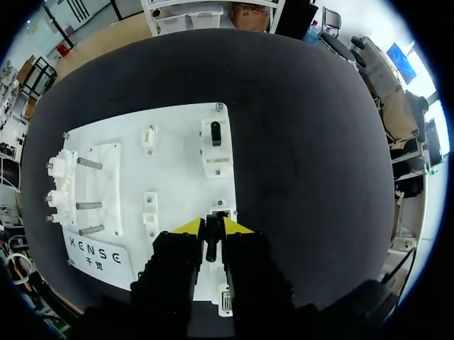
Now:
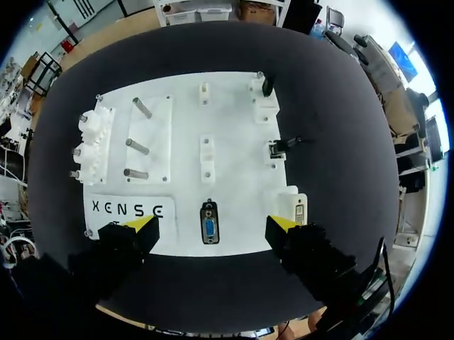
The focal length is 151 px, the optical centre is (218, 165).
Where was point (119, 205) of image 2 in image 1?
[88, 245]
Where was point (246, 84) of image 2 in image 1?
[199, 124]
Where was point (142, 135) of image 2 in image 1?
[95, 188]
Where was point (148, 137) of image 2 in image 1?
[100, 189]
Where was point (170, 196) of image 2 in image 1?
[124, 247]
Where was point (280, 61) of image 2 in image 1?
[254, 82]
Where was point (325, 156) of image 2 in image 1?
[299, 206]
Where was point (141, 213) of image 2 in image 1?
[104, 256]
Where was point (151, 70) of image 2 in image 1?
[109, 105]
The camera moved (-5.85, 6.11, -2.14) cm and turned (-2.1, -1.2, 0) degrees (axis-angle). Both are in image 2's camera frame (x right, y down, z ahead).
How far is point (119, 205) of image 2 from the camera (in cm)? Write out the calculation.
Same point in image 1: (88, 245)
Lens distortion: too large to triangulate
Depth by eye ≈ 16.1 cm
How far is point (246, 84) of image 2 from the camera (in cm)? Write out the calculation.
Same point in image 1: (199, 124)
Lens distortion: too large to triangulate
Depth by eye ≈ 19.3 cm
